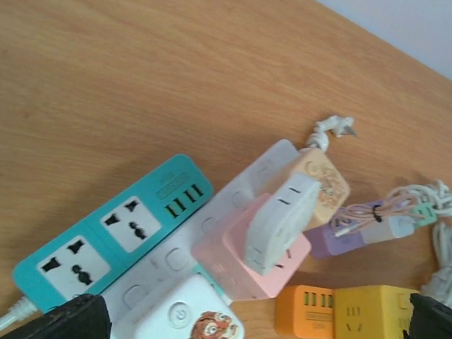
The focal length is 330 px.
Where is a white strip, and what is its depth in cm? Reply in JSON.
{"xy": [239, 188], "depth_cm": 31.4}
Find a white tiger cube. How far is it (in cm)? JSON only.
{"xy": [185, 331], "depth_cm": 19.2}
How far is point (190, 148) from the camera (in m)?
0.332
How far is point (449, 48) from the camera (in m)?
0.649
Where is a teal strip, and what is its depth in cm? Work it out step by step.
Pixel: (105, 234)
Edges: (28, 299), (205, 176)
Apparent size = sqrt((205 - 28)^2 + (299 - 176)^2) = 216 px
Actual size: about 15.9 cm
Depth = focal length * actual size / apparent size = 330 * 15.9 / 216 = 24.3 cm
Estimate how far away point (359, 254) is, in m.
0.418
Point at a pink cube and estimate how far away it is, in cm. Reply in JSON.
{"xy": [228, 259], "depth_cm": 23.2}
